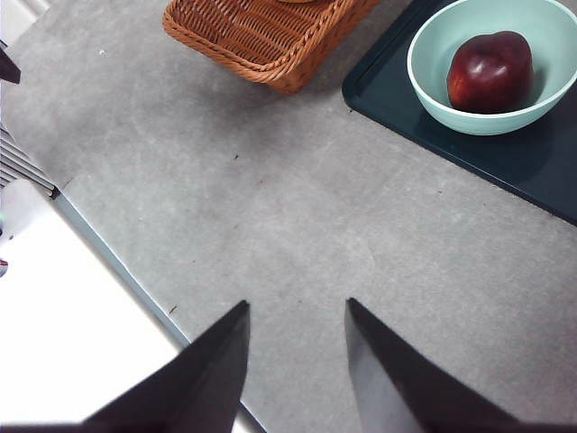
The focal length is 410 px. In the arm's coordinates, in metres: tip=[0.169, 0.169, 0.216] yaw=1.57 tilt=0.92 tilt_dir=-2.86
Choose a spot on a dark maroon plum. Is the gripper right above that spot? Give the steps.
Dark maroon plum: pixel (489, 71)
Going straight down, the gripper lands at: (389, 384)
Offset right in the picture ≈ 0.100 m
Offset up in the picture ≈ 0.200 m
Picture right, in the arm's axes = (cos(yaw), sin(yaw)) = (cos(1.57), sin(1.57)) = (0.001, 1.000)
Picture up, in the arm's axes = (-sin(yaw), cos(yaw)) = (-1.000, 0.001)
Move = offset right × picture right + offset up × picture up = 0.100 × (0.001, 1.000) + 0.200 × (-1.000, 0.001) = (-0.200, 0.100) m
New position = tip + move = (0.169, 0.169) + (-0.200, 0.100) = (-0.031, 0.269) m
Distance to move = √((-0.200)² + 0.100²) = 0.224 m
Lined up (within 0.02 m)? 0.224 ≥ 0.02, so no
